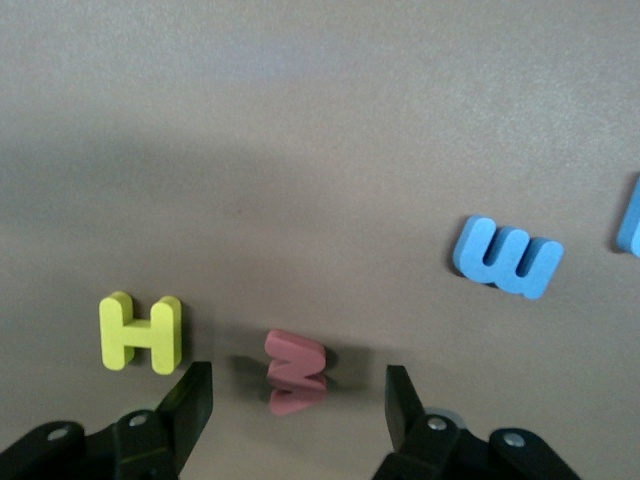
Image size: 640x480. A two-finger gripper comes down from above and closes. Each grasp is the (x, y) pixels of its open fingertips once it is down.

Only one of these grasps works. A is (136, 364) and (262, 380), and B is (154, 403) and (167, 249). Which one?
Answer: B

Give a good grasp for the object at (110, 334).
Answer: [[80, 323], [209, 336]]

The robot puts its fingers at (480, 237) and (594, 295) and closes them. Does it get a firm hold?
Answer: No

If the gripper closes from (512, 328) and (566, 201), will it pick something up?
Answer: Yes

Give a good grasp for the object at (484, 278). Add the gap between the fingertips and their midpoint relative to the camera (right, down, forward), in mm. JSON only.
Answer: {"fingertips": [[478, 308], [529, 199]], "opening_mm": 46, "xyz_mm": [69, 4, 149]}

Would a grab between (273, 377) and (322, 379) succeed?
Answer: No

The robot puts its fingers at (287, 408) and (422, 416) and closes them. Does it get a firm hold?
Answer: No

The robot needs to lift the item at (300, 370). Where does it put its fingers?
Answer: [[228, 374], [368, 377]]

